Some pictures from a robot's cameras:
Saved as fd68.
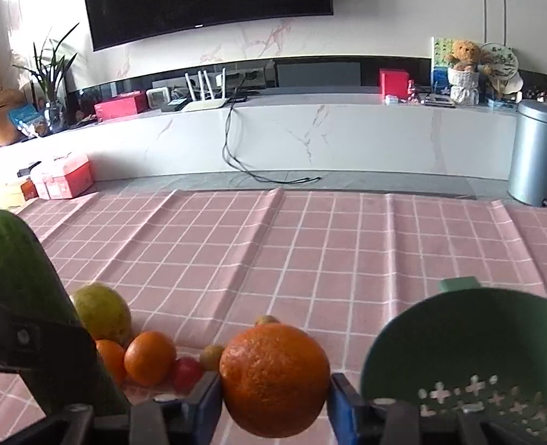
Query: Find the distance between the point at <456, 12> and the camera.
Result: As far as I can tell, the point at <456, 12> is 1.53 meters from the camera.
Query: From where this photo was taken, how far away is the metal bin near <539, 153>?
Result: The distance between the camera and the metal bin near <539, 153> comes out to 1.29 meters.
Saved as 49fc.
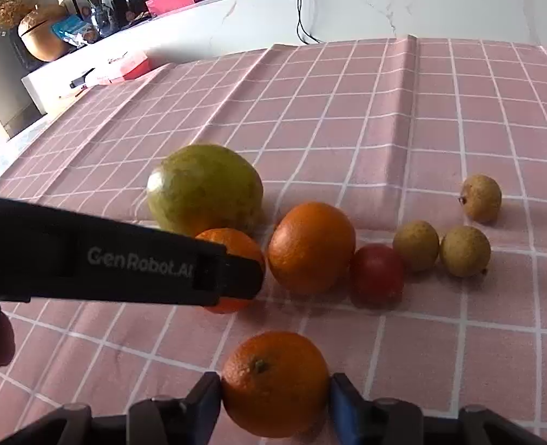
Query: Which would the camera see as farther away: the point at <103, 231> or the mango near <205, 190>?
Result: Depth comparison of the point at <103, 231> and the mango near <205, 190>: the farther is the mango near <205, 190>.
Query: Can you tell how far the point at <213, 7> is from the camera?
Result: The point at <213, 7> sits 1.56 meters from the camera.
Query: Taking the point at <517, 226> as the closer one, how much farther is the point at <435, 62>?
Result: The distance from the camera to the point at <435, 62> minus the distance to the point at <517, 226> comes out to 0.18 meters.
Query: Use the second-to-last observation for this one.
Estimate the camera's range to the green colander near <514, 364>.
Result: From where the picture was taken, the green colander near <514, 364> is about 0.26 meters away.
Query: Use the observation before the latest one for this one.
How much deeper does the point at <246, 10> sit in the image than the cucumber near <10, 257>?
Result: The point at <246, 10> is farther from the camera than the cucumber near <10, 257> by 1.51 meters.
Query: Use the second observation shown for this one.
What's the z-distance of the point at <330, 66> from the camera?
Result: As far as I can tell, the point at <330, 66> is 0.42 meters from the camera.
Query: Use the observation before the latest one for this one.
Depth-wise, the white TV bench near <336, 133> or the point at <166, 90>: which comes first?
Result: The white TV bench near <336, 133> and the point at <166, 90> differ in depth, and the closer of them is the white TV bench near <336, 133>.
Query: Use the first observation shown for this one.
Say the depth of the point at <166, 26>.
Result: Looking through the camera, the point at <166, 26> is about 1.72 meters away.
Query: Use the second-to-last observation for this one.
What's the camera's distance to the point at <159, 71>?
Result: The distance from the camera to the point at <159, 71> is 1.95 meters.
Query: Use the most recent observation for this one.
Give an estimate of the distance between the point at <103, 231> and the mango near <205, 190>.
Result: distance from the point at <103, 231> to the mango near <205, 190> is roughly 0.13 meters
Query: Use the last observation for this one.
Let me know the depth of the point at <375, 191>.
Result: The image puts the point at <375, 191> at a depth of 0.24 meters.
